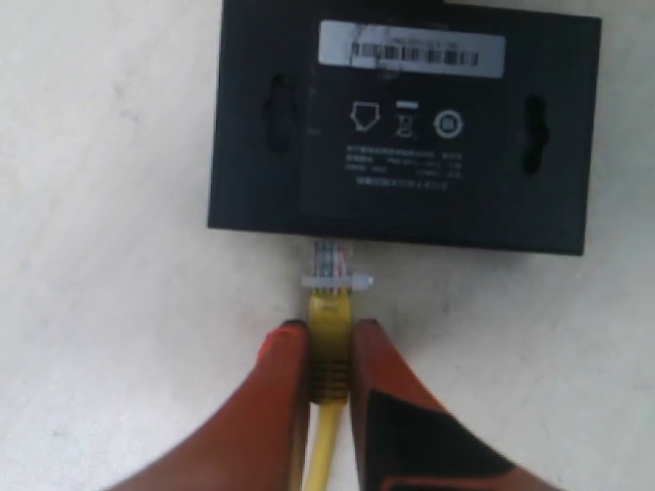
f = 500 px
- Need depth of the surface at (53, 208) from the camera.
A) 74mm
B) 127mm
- B
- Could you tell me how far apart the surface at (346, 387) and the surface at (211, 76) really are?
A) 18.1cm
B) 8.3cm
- B
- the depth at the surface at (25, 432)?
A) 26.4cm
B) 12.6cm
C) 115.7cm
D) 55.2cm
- B
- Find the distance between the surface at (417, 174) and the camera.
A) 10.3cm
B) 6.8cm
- A
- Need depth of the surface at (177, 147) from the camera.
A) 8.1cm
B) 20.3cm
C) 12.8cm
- C
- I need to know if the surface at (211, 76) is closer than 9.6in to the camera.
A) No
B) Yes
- B
